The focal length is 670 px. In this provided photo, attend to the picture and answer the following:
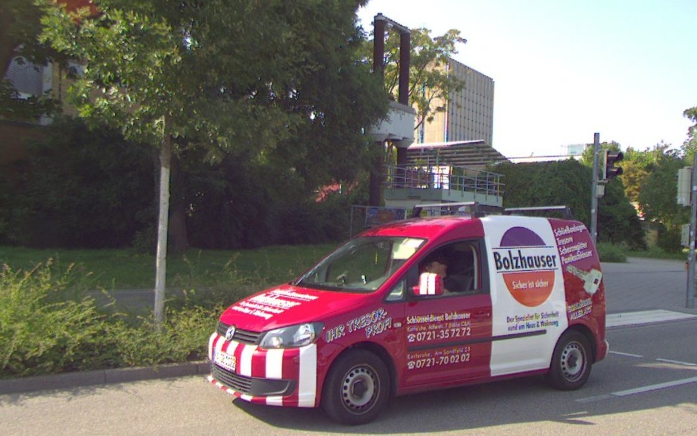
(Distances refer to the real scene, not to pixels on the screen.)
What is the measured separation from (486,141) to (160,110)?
64.7 metres

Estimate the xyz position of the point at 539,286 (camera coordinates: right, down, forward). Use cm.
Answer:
(189, 66, 667)

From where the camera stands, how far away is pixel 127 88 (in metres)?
8.08

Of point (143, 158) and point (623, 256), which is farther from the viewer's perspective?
point (623, 256)

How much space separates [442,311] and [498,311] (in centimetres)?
71

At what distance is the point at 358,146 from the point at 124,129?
10.6m

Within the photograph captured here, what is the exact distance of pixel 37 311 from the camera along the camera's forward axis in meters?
6.84

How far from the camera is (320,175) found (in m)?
19.7

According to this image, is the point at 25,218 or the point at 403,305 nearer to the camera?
the point at 403,305

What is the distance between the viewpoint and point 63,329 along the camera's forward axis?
6.74 meters

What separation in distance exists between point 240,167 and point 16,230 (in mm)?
8393

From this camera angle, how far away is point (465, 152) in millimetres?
75426

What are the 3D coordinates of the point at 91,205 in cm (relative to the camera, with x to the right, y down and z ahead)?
(-978, -43, 2522)

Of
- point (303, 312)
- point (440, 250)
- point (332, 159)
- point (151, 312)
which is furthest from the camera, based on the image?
point (332, 159)

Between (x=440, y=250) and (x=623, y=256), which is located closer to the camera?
(x=440, y=250)

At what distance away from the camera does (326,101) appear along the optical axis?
16.4 meters

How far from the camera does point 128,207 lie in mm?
25365

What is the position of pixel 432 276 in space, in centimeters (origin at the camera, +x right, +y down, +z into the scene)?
(73, 50, 583)

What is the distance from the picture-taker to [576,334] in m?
6.89

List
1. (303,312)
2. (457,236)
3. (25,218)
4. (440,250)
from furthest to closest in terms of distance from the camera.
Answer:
(25,218)
(440,250)
(457,236)
(303,312)

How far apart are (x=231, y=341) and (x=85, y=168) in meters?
23.0

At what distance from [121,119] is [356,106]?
9.81m

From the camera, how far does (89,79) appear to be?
816cm
